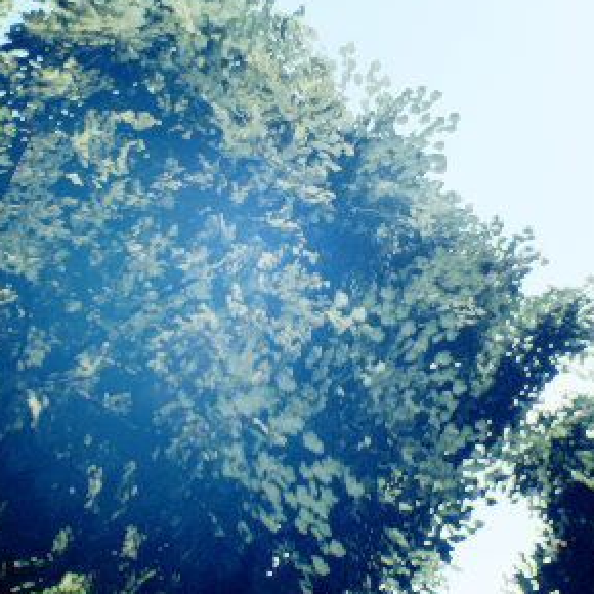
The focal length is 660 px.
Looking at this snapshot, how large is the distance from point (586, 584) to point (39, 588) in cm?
3852

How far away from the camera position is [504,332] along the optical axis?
38.8 meters

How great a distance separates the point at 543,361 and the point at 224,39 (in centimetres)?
2521

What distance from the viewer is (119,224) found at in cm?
1905

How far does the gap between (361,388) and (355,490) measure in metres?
6.64

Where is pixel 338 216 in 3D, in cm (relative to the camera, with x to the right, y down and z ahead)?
(182, -345, 2667)

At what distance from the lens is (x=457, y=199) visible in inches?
1406

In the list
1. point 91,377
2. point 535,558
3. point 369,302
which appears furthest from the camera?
point 535,558

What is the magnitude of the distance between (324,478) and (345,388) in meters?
6.22

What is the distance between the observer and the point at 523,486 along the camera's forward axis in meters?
36.3

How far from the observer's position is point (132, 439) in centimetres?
1609

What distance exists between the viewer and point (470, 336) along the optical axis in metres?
33.4

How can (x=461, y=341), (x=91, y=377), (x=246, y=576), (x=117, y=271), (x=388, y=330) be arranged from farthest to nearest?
(x=461, y=341), (x=388, y=330), (x=246, y=576), (x=91, y=377), (x=117, y=271)

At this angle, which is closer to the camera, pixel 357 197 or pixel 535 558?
pixel 357 197

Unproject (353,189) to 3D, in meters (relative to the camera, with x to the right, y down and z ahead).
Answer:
(2.33, -4.41, 25.73)

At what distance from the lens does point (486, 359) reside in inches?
1526

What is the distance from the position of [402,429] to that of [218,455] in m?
7.59

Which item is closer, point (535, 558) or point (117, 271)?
point (117, 271)

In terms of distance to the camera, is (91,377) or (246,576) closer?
(91,377)

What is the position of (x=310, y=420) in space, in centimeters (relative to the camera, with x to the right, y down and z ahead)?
(49, 342, 1962)

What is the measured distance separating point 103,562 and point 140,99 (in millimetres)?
14651

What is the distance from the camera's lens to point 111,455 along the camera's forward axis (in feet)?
35.7

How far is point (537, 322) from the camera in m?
35.9
